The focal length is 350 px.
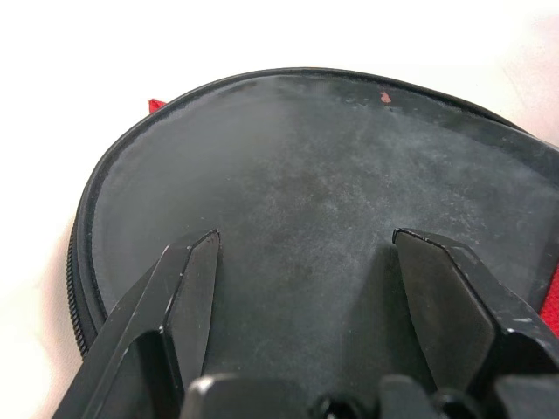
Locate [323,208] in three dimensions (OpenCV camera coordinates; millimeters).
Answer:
(16, -1, 125)

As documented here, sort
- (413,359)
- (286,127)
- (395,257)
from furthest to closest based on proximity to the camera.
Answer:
(286,127) → (395,257) → (413,359)

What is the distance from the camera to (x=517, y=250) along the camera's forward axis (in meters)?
0.114

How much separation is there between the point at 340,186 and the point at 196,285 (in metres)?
0.074

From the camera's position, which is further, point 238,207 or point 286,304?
point 238,207

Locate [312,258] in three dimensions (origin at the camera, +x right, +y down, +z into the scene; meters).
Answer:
(0.010, 0.016, 0.110)

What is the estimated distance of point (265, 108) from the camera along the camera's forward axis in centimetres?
16.1

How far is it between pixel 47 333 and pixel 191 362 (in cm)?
5.7

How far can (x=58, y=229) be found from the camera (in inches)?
5.00

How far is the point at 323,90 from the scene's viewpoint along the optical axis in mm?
172

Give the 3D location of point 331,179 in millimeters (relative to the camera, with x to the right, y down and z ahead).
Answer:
(20, -12, 135)

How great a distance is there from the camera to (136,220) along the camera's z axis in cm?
11.5

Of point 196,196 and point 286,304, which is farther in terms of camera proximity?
point 196,196

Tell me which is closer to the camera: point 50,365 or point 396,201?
point 50,365

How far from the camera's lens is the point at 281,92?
0.168 meters

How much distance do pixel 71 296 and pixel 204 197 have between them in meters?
0.052

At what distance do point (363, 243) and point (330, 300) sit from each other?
1.00 inches

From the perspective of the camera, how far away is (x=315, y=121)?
158mm

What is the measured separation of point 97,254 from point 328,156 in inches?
3.67

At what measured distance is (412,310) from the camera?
0.093 m

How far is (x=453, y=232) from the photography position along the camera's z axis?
11.9 cm

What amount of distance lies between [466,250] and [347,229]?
1.84 inches

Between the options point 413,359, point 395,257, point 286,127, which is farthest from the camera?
point 286,127
